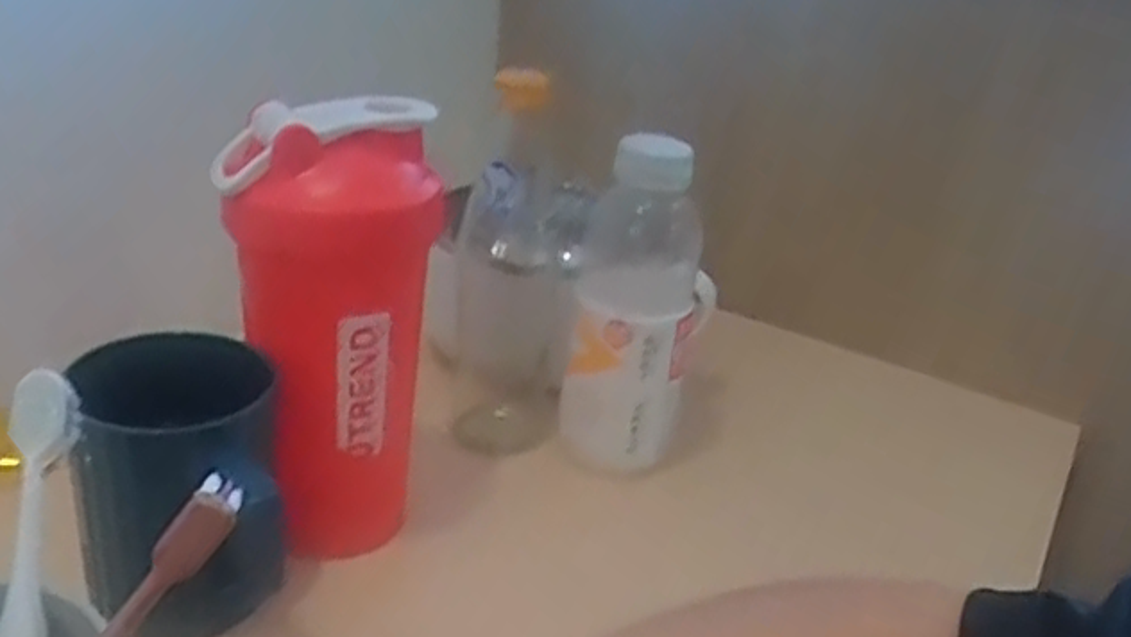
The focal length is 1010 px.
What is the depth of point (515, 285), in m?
0.533
